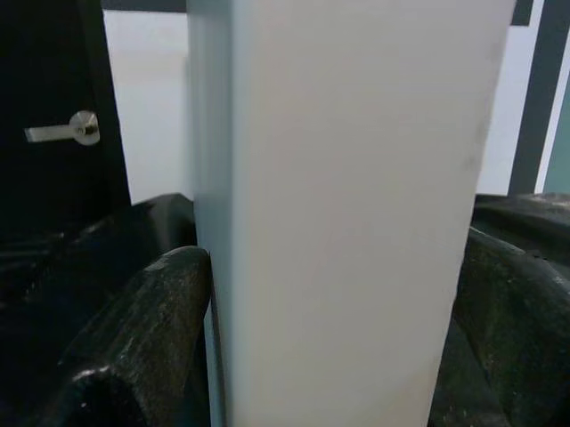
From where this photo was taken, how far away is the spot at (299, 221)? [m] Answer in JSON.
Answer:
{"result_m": 0.063}
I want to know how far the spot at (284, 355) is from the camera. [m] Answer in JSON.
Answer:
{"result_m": 0.068}
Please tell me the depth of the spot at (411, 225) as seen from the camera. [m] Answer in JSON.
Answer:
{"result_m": 0.066}
